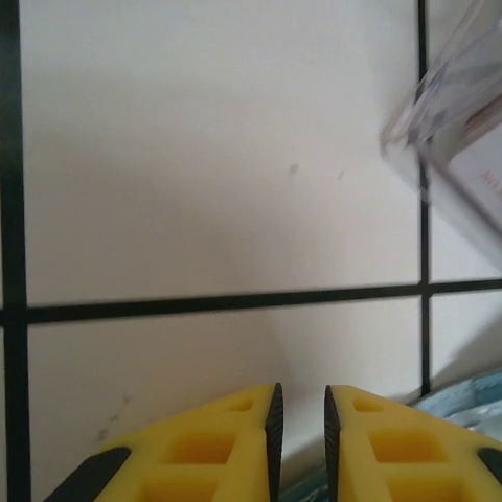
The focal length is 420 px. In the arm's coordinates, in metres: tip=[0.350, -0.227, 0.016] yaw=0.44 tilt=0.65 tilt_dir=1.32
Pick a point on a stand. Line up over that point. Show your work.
Stand: at (441, 110)
Where the gripper would land: (287, 392)
Error right in the image ≈ 0.047 m
Error up in the image ≈ 0.077 m
Image right, in the arm's axes = (cos(yaw), sin(yaw)) = (cos(0.44), sin(0.44)) = (0.905, 0.426)
Image up, in the arm's axes = (-sin(yaw), cos(yaw)) = (-0.426, 0.905)
Move = error right * image right + error up * image up = 0.047 * (0.905, 0.426) + 0.077 * (-0.426, 0.905) = (0.010, 0.090) m
Goal = tip + move = (0.350, -0.227) + (0.010, 0.090) = (0.360, -0.137) m
Length of the move = sqrt(0.010^2 + 0.090^2) = 0.091 m
Lined up before the move (within 0.02 m)? 0.091 >= 0.02, so no
